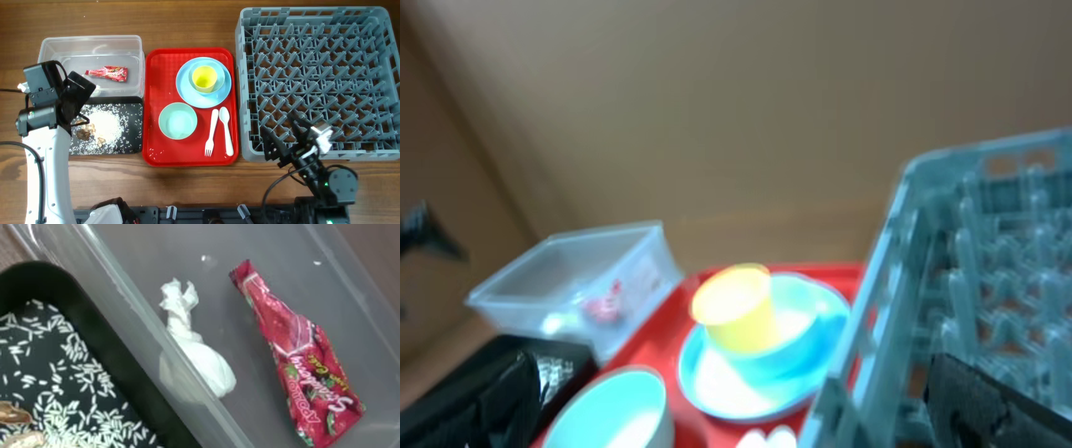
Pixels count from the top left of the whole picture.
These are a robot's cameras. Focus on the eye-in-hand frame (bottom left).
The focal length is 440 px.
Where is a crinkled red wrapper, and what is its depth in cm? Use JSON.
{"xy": [297, 364], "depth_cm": 28.7}
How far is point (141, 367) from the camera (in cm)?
24.2
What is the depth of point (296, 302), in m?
0.311
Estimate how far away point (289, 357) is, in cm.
28.6
